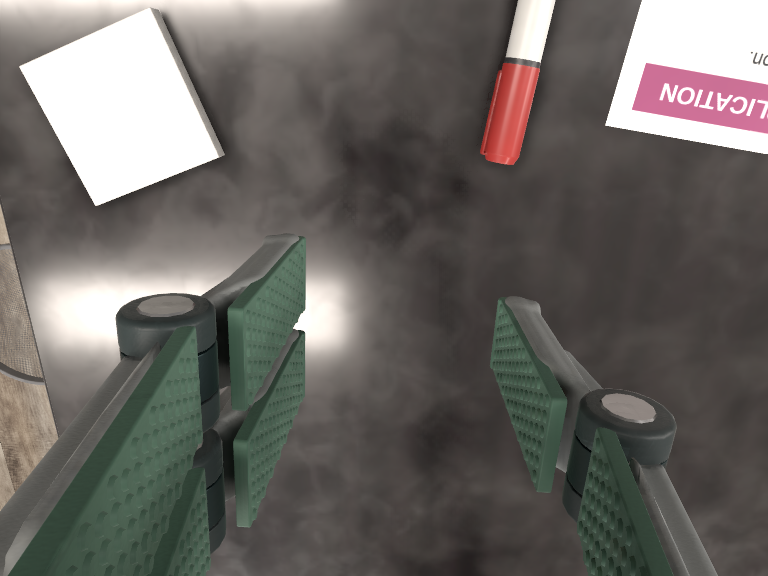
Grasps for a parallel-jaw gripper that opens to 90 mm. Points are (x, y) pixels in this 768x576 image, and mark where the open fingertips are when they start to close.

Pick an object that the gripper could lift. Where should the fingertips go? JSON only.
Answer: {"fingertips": [[56, 142], [204, 79]]}

